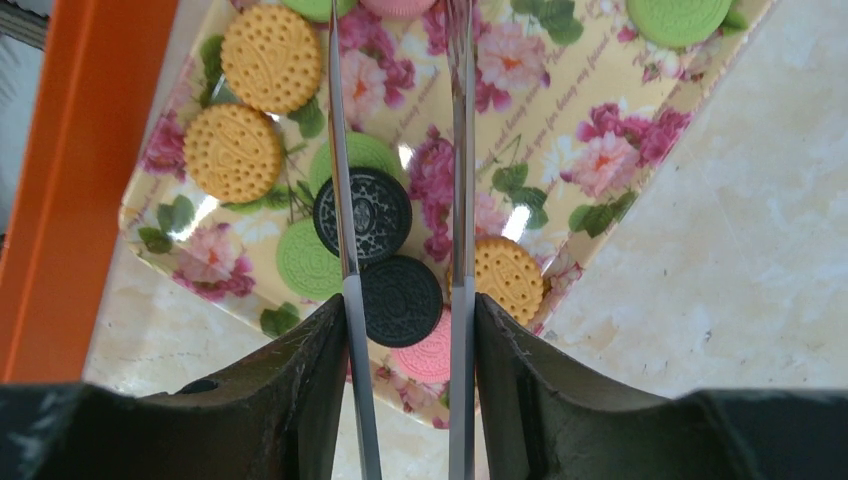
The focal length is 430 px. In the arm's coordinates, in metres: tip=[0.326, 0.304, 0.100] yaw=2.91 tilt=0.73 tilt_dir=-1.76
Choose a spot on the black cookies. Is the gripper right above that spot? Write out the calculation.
Black cookies: pixel (363, 215)
Going straight down, the gripper lands at: (420, 267)
Error right in the picture ≈ -0.026 m
Error up in the picture ≈ 0.026 m
Picture right, in the arm's axes = (cos(yaw), sin(yaw)) = (cos(2.91), sin(2.91)) = (-0.973, 0.230)
Picture up, in the arm's axes = (-sin(yaw), cos(yaw)) = (-0.230, -0.973)
Move = error right × picture right + error up × picture up = -0.026 × (-0.973, 0.230) + 0.026 × (-0.230, -0.973) = (0.019, -0.031) m
Goal = tip + move = (0.326, 0.304) + (0.019, -0.031) = (0.345, 0.273) m
Length of the move = √(0.019² + (-0.031)²) = 0.036 m
Lined up (within 0.02 m)? 0.036 ≥ 0.02, so no
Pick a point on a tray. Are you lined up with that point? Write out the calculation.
Tray: pixel (620, 110)
Going straight down, the gripper lands at: (420, 267)
Error right in the picture ≈ 0.097 m
Error up in the picture ≈ 0.076 m
Picture right, in the arm's axes = (cos(yaw), sin(yaw)) = (cos(2.91), sin(2.91)) = (-0.973, 0.230)
Picture up, in the arm's axes = (-sin(yaw), cos(yaw)) = (-0.230, -0.973)
Move = error right × picture right + error up × picture up = 0.097 × (-0.973, 0.230) + 0.076 × (-0.230, -0.973) = (-0.112, -0.052) m
Goal = tip + move = (0.326, 0.304) + (-0.112, -0.052) = (0.214, 0.252) m
Length of the move = √((-0.112)² + (-0.052)²) = 0.123 m
Lined up (within 0.02 m)? 0.123 ≥ 0.02, so no
